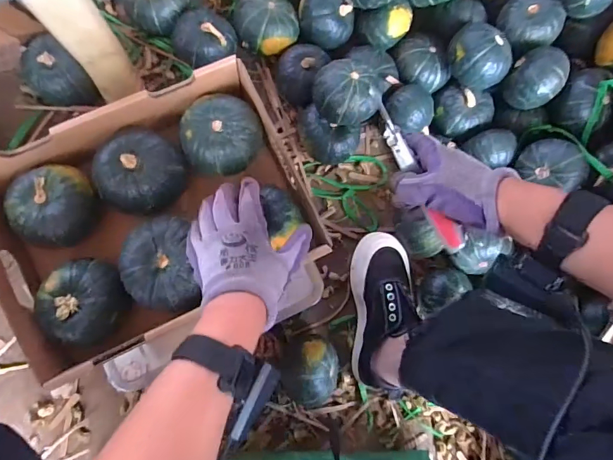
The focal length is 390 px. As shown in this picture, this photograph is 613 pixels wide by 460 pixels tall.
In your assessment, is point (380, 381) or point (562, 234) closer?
point (562, 234)

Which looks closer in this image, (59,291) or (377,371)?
(59,291)

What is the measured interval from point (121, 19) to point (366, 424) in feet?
2.464

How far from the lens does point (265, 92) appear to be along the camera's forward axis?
2.093 ft

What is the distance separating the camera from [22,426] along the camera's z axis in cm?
55.0

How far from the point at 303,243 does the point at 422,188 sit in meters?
0.129

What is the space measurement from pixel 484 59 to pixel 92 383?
2.385 feet

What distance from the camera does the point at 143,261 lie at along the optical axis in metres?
0.437

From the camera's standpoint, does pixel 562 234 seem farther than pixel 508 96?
No

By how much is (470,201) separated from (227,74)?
314 millimetres

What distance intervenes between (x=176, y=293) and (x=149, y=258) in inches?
1.95

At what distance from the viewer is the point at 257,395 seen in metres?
0.342

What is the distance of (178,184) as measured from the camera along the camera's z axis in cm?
48.7

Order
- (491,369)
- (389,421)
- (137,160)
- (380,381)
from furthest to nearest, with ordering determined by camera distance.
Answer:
(389,421) → (380,381) → (137,160) → (491,369)

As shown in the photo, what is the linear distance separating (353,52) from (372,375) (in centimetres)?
48.8

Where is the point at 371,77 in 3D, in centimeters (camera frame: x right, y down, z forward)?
(8.9, -20.8, 53.9)

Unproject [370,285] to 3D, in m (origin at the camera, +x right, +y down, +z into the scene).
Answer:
(0.093, 0.080, 0.569)

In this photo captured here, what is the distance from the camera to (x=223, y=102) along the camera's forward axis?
466 millimetres

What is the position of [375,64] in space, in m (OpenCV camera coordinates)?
(0.105, -0.252, 0.601)

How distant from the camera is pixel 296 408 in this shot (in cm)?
57.3

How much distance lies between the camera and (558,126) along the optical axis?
0.574m

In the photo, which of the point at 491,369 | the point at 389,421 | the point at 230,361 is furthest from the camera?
the point at 389,421

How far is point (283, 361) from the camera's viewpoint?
587mm
